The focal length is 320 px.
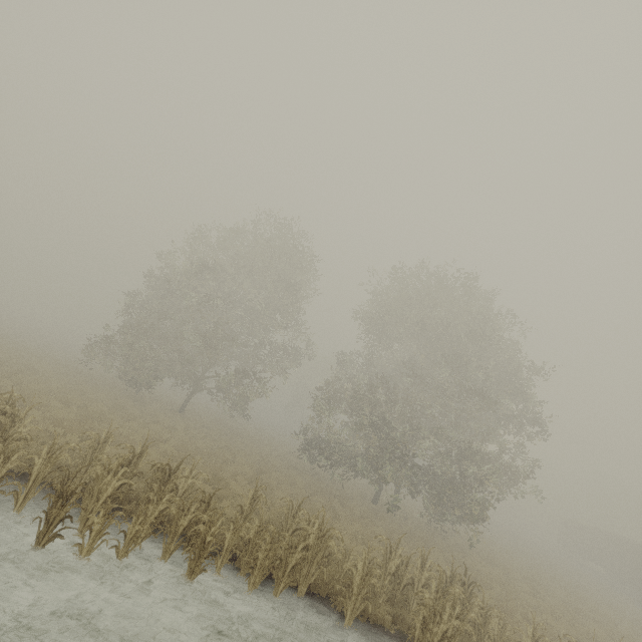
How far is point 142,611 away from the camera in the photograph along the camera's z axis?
19.5 ft

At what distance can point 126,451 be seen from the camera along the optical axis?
12.0 meters

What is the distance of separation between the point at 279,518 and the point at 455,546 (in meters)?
15.2

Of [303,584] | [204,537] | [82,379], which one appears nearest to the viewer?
[204,537]

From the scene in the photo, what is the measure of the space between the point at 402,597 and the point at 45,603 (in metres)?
8.59

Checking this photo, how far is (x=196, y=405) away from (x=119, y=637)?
3261cm

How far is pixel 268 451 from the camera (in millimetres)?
24141

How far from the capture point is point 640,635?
60.7 ft

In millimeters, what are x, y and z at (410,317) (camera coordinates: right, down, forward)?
(6000, -235, 21453)

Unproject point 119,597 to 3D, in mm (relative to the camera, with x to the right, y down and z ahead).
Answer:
(-3779, 5193, 6031)

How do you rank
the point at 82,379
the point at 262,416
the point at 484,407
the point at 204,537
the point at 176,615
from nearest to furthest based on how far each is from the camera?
the point at 176,615 < the point at 204,537 < the point at 484,407 < the point at 82,379 < the point at 262,416

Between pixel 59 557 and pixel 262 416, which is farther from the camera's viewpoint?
pixel 262 416

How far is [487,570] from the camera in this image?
17.6 m

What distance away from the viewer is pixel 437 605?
7.90 m

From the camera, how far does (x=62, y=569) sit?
611 centimetres

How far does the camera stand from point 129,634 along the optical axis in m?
5.42

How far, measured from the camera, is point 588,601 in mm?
20422

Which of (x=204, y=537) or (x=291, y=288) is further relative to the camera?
(x=291, y=288)
